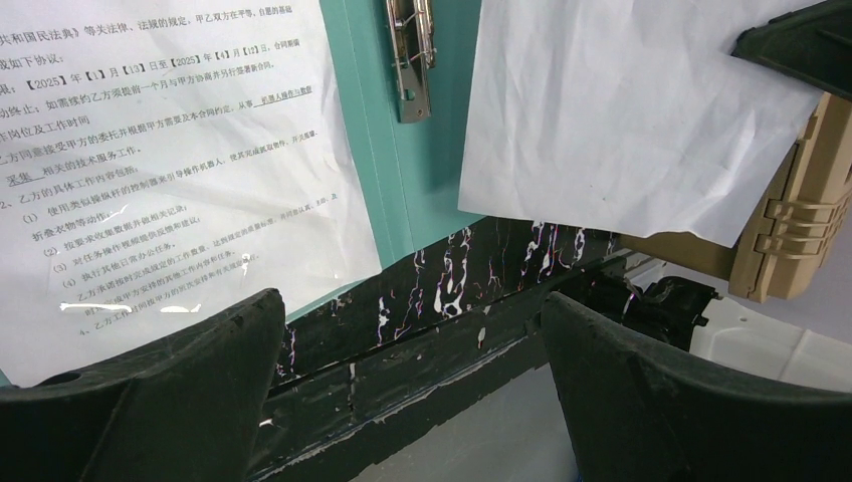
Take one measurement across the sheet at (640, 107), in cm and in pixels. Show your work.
True size ~ 20.2 cm
Endpoints: (472, 89), (801, 126)
Apparent size = sqrt((801 - 472)**2 + (126 - 89)**2) = 331 px
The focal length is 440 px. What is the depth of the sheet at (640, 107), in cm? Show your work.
Distance from the camera = focal length * true size / apparent size = 440 * 20.2 / 331 = 26.9 cm
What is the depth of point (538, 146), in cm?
29.9
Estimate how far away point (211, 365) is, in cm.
9.7
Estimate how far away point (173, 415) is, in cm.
8.3
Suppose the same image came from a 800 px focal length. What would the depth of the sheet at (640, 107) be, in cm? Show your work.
Distance from the camera = focal length * true size / apparent size = 800 * 20.2 / 331 = 48.8 cm
